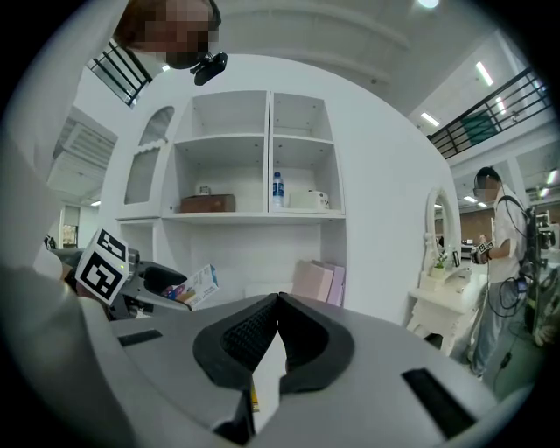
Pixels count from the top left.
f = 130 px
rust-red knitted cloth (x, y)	Can't see any rust-red knitted cloth.
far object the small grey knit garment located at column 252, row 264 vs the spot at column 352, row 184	Not in frame.
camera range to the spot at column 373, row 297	65.3 centimetres.
